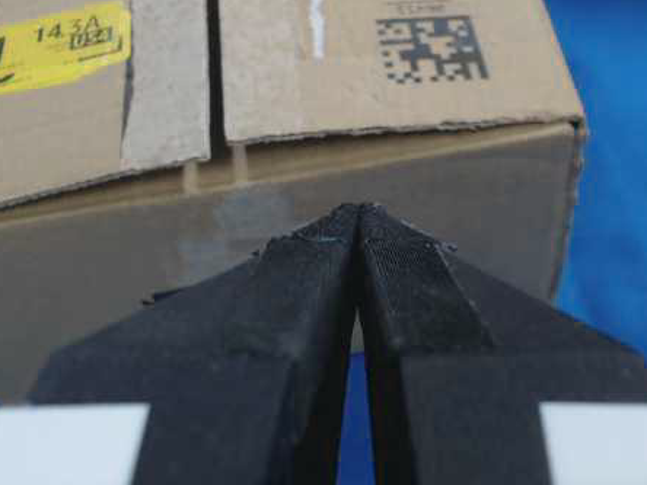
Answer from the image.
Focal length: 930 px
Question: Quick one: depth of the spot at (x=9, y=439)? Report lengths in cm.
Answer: It's roughly 6.7 cm from the lens.

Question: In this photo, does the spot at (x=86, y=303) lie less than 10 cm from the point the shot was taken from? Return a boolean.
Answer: false

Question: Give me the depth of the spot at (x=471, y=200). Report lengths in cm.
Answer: The camera is 26.6 cm from the spot at (x=471, y=200).

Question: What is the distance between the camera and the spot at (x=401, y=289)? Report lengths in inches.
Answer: It's roughly 3.9 in from the lens.

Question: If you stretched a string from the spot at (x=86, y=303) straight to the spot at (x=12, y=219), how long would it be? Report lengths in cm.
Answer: It comes to 4.3 cm.

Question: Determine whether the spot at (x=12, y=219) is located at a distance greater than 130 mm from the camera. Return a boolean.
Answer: true

